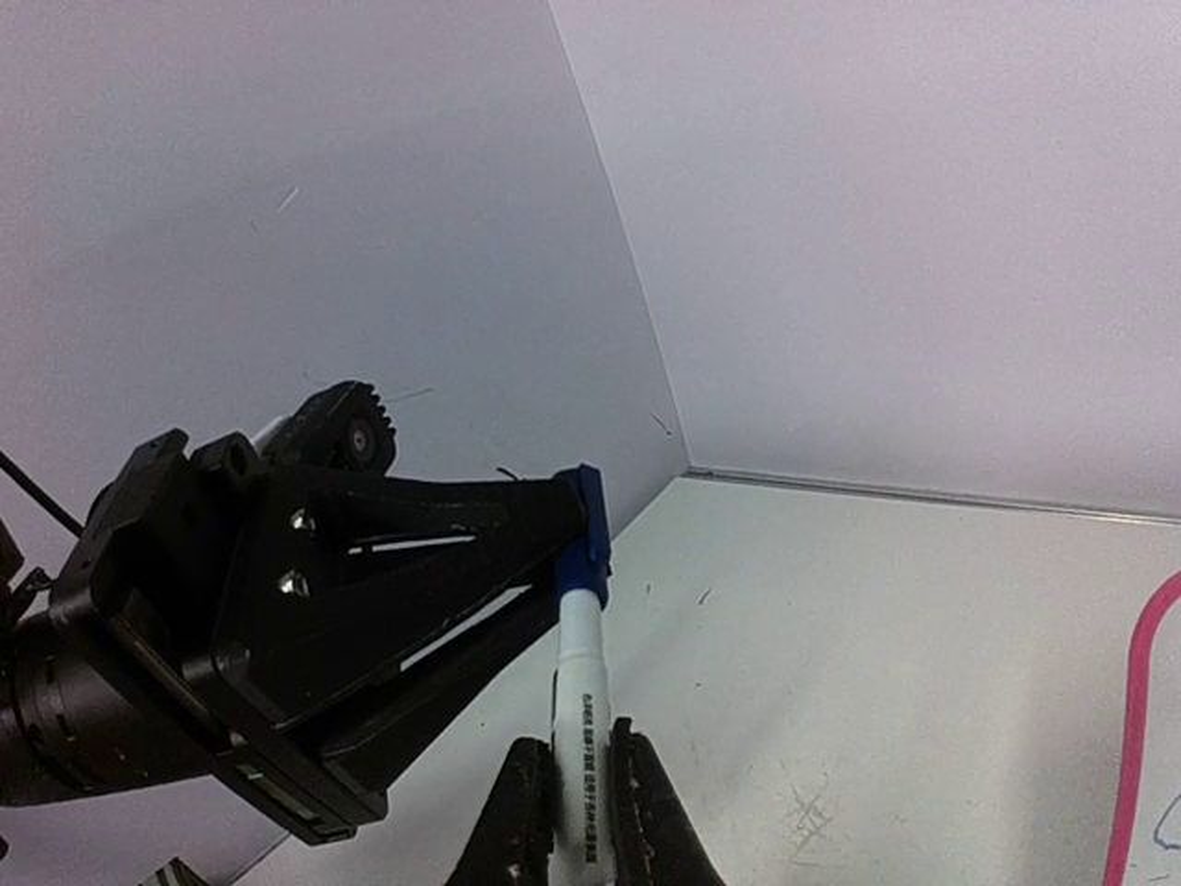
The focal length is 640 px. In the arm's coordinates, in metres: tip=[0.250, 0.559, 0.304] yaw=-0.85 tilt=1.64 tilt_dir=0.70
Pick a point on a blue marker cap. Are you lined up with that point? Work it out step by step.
Blue marker cap: pixel (584, 563)
Where the gripper would land if lowered vertically: (591, 763)
Error right in the image ≈ 0.003 m
Error up in the image ≈ 0.047 m
Image right, in the arm's axes = (cos(yaw), sin(yaw)) = (cos(-0.85), sin(-0.85)) = (0.660, -0.751)
Image up, in the arm's axes = (-sin(yaw), cos(yaw)) = (0.751, 0.660)
Move = error right × image right + error up × image up = 0.003 × (0.660, -0.751) + 0.047 × (0.751, 0.660) = (0.037, 0.029) m
New position = tip + move = (0.250, 0.559) + (0.037, 0.029) = (0.287, 0.588) m
Distance to move = √(0.037² + 0.029²) = 0.047 m
Lined up (within 0.02 m)? 0.047 ≥ 0.02, so no
